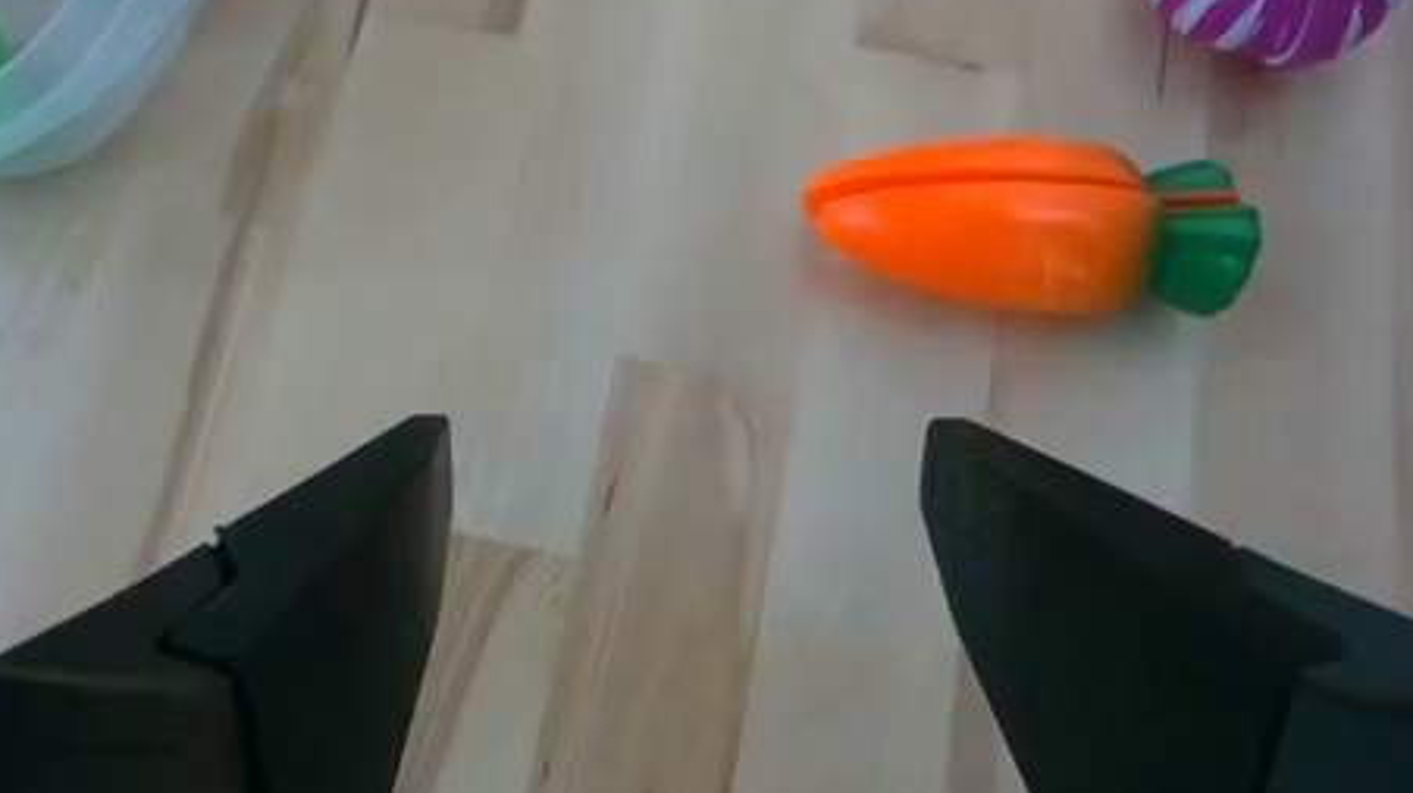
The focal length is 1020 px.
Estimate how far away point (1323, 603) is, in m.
0.07
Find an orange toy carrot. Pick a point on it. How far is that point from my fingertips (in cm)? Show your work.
Where the fingertips would meet: at (692, 461), depth ≈ 11.0 cm
Orange toy carrot: at (1016, 224), depth ≈ 21.1 cm
Ahead = object depth - fingertip depth = 21.1 - 11.0 = 10.1 cm
Right of the fingertips ≈ 7.7 cm
Down from the fingertips ≈ -3.1 cm
Total distance = √(ahead² + right² + down²) = √(10.1² + 7.7² + (-3.1)²) = 13.1 cm
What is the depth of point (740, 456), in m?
0.23
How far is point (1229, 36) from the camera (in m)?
0.24
